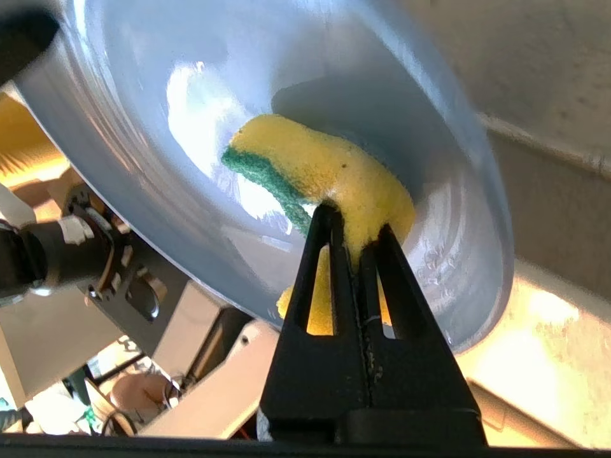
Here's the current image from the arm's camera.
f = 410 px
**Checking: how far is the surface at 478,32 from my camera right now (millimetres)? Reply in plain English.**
The range from the camera to the surface at 478,32 is 388 mm.

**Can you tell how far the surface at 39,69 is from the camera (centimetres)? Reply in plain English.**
Seen from the camera, the surface at 39,69 lies at a depth of 16.5 cm.

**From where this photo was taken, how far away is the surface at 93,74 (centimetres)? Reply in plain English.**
The distance between the lens and the surface at 93,74 is 17.6 cm.

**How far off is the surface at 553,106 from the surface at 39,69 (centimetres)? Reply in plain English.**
The estimated distance from the surface at 553,106 to the surface at 39,69 is 40.3 cm.

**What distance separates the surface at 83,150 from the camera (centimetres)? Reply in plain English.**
The surface at 83,150 lies at roughly 19.9 cm from the camera.

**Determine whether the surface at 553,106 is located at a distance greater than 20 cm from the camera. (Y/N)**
Y

